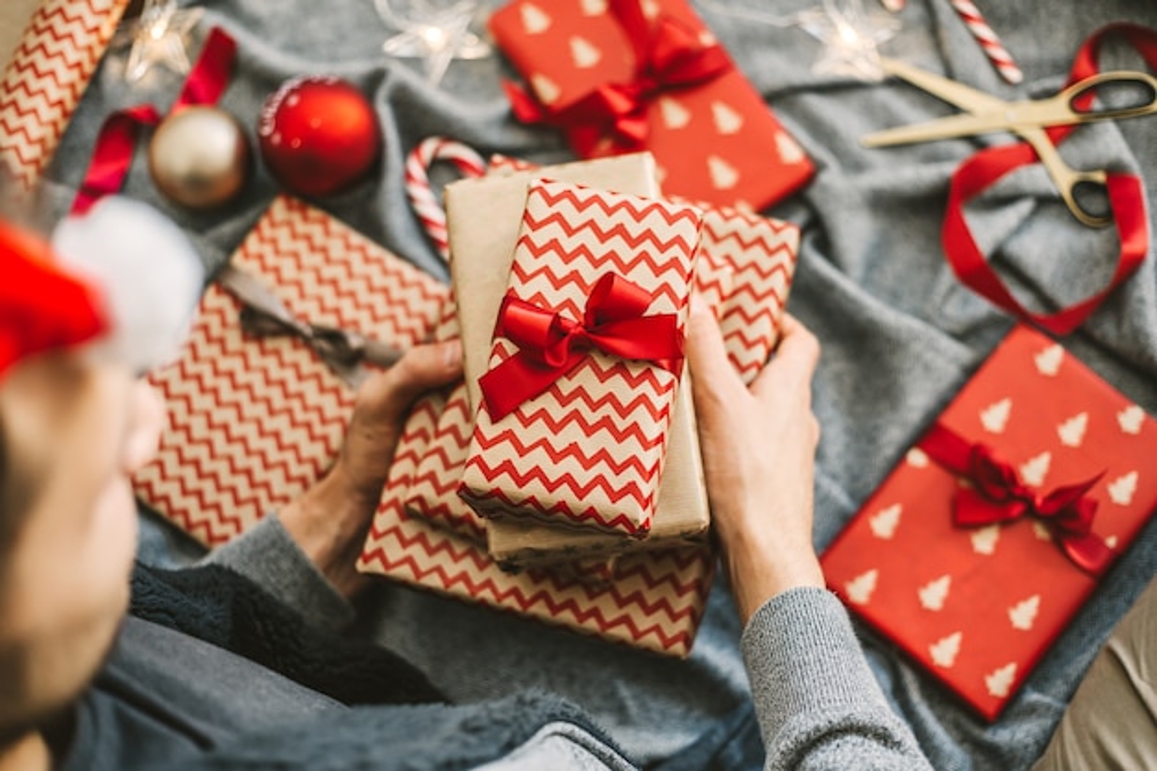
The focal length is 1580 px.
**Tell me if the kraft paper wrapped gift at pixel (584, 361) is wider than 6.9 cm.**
Yes.

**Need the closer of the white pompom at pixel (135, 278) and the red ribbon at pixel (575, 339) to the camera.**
white pompom

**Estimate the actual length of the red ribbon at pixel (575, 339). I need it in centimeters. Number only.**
11.0

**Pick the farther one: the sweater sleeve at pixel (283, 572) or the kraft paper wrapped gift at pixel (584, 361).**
sweater sleeve

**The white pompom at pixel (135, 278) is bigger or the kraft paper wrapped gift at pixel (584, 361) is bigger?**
kraft paper wrapped gift

